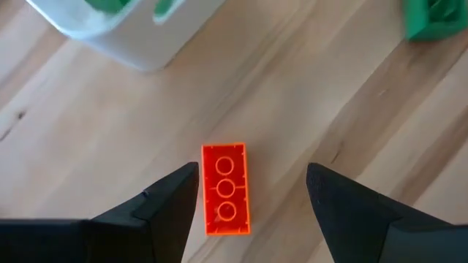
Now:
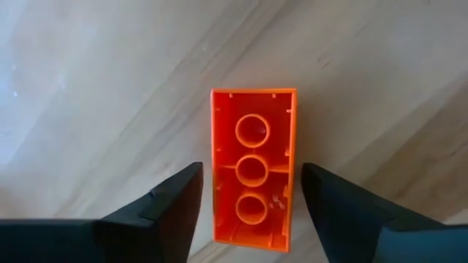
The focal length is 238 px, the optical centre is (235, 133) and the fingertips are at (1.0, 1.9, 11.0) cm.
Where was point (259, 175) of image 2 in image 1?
[230, 191]
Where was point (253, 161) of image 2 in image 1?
[226, 182]
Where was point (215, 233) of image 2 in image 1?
[206, 229]
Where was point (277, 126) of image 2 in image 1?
[237, 162]
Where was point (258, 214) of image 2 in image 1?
[231, 214]
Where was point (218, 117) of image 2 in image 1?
[205, 159]
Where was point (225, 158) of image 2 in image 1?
[210, 183]
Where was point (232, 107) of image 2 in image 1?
[213, 153]
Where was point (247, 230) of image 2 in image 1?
[225, 225]
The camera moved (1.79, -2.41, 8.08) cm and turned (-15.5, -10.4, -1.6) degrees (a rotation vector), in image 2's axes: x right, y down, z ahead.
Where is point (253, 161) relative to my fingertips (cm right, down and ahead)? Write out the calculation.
Match in image 1: (226, 182)
Lens distortion: small
Without the rotation = (226, 182) rotated by (15.5, 10.4, 1.6) degrees = (269, 117)
Parallax in y = 117 - 161 = -44 px
Pixels from centre = 117 - 133 = -16 px
Depth = (focal length × move down - pixels from centre × move ahead) / parallax = (238 × (-2.41) - (-16) × 8.08) / (-44) = (-573.58 - (-129.28)) / (-44) = -444.3 / (-44) = 10.1 cm
Right of the camera = (x - centre x) × depth / focal length = (253 - 235) × 10.1 / 238 = 0.8 cm
Down from the camera = (y - centre y) × depth / focal length = (161 - 133) × 10.1 / 238 = 1.2 cm
Offset = (right, down, depth) - fingertips = (0.8, 1.2, 10.1) - (1.0, 1.9, 11.0) = (-0.2, -0.7, -0.9) cm
If I closed now, would that point be between the fingertips? yes
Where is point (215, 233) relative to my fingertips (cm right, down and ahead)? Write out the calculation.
Match in image 1: (206, 229)
Lens distortion: small
Without the rotation = (206, 229) rotated by (15.5, 10.4, 1.6) degrees = (248, 159)
Parallax in y = 159 - 233 = -74 px
Pixels from centre = 159 - 133 = 26 px
Depth = (focal length × move down - pixels from centre × move ahead) / parallax = (238 × (-2.41) - 26 × 8.08) / (-74) = (-573.58 - 210.08) / (-74) = -783.66 / (-74) = 10.6 cm
Right of the camera = (x - centre x) × depth / focal length = (215 - 235) × 10.6 / 238 = -0.9 cm
Down from the camera = (y - centre y) × depth / focal length = (233 - 133) × 10.6 / 238 = 4.5 cm
Offset = (right, down, depth) - fingertips = (-0.9, 4.5, 10.6) - (1.0, 1.9, 11.0) = (-1.9, 2.6, -0.4) cm
If I closed now, would that point be between the fingertips? no
